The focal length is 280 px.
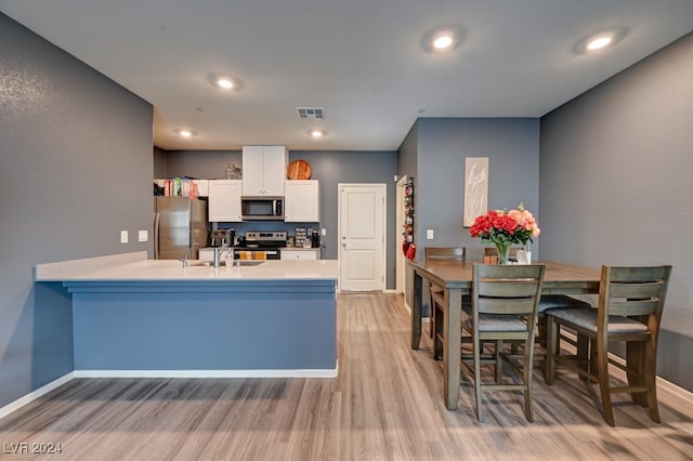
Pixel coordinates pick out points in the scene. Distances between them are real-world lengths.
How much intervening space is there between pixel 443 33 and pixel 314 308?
88.4 inches

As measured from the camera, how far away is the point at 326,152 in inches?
200

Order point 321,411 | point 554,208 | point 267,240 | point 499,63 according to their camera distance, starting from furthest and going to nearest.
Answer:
point 267,240, point 554,208, point 499,63, point 321,411

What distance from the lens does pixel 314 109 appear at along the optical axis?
3.26 metres

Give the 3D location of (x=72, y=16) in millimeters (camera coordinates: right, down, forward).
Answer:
(-1774, -1382, 1825)

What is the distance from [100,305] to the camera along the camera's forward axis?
230cm

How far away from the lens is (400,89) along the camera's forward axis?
276 centimetres

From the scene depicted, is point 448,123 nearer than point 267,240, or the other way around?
point 448,123

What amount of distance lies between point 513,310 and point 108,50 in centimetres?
348

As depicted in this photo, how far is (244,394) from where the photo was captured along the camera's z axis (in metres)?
2.10

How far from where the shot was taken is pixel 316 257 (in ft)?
15.5

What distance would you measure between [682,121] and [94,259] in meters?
4.76

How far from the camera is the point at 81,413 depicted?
1.89m

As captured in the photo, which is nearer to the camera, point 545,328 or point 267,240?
point 545,328

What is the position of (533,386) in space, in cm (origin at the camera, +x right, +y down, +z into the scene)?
(147, 123, 223)

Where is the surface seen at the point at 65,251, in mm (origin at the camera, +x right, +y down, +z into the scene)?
(-2213, 166, 2225)

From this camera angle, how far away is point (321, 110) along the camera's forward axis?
3289 mm

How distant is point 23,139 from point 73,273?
1015mm

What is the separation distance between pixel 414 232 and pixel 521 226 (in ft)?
5.49

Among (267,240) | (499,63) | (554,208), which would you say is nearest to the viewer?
(499,63)

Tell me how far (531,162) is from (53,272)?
192 inches

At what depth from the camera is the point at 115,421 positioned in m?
1.82
